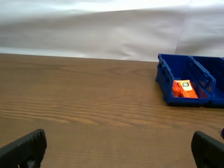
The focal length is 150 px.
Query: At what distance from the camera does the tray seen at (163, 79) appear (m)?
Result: Estimated at 0.409m.
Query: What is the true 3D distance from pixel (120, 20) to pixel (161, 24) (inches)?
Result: Roughly 5.6in in a straight line.
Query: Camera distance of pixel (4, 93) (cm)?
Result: Estimated at 40.6cm.
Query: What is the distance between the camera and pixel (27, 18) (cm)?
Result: The camera is 55.6cm from pixel (27, 18).
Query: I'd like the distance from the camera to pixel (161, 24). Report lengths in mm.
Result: Around 531mm.
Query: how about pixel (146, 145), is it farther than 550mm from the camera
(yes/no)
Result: No.
